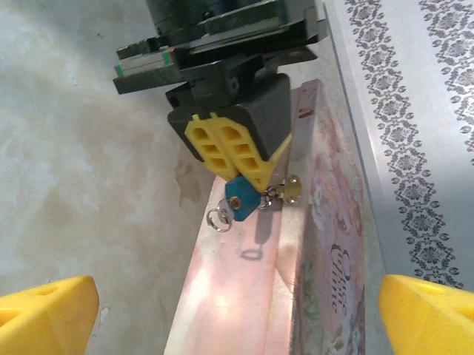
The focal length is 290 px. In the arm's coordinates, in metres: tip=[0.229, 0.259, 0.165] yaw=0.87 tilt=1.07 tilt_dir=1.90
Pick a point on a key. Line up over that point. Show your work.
Key: at (223, 216)
Spot straight below the gripper: (83, 298)
Error right in the image ≈ 0.034 m
Error up in the image ≈ 0.042 m
Image right, in the arm's axes = (cos(yaw), sin(yaw)) = (cos(0.87), sin(0.87)) = (0.645, 0.764)
Image up, in the arm's axes = (-sin(yaw), cos(yaw)) = (-0.764, 0.645)
Move = error right * image right + error up * image up = 0.034 * (0.645, 0.764) + 0.042 * (-0.764, 0.645) = (-0.010, 0.053) m
Target = tip + move = (0.229, 0.259) + (-0.010, 0.053) = (0.219, 0.312) m
Distance to move = sqrt((-0.010)^2 + 0.053^2) = 0.054 m
Lined up before the move (within 0.02 m)? 0.054 >= 0.02, so no
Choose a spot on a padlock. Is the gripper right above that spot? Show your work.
Padlock: at (243, 197)
Spot straight below the gripper: (83, 298)
Error right in the image ≈ 0.045 m
Error up in the image ≈ 0.054 m
Image right, in the arm's axes = (cos(yaw), sin(yaw)) = (cos(0.87), sin(0.87)) = (0.645, 0.764)
Image up, in the arm's axes = (-sin(yaw), cos(yaw)) = (-0.764, 0.645)
Move = error right * image right + error up * image up = 0.045 * (0.645, 0.764) + 0.054 * (-0.764, 0.645) = (-0.012, 0.069) m
Target = tip + move = (0.229, 0.259) + (-0.012, 0.069) = (0.217, 0.328) m
Distance to move = sqrt((-0.012)^2 + 0.069^2) = 0.070 m
Lined up (within 0.02 m)? 0.070 >= 0.02, so no
